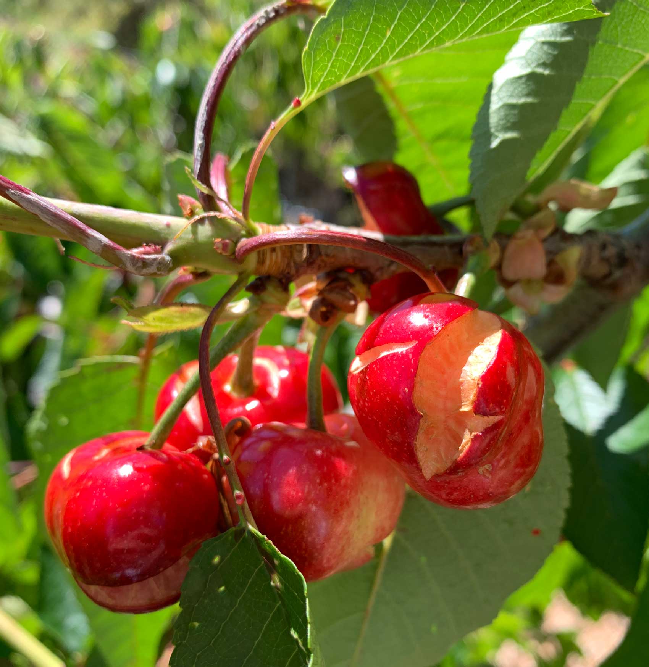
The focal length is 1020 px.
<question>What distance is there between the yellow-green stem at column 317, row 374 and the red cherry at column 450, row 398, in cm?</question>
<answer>2.9 centimeters</answer>
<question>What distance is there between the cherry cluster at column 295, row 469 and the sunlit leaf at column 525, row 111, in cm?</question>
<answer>5.8 centimeters</answer>
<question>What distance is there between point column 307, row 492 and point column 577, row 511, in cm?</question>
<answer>7.1 centimeters</answer>
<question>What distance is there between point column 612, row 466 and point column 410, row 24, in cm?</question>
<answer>9.3 centimeters</answer>
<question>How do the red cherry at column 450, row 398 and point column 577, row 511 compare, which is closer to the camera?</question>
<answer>The red cherry at column 450, row 398</answer>
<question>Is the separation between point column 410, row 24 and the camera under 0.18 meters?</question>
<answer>Yep</answer>
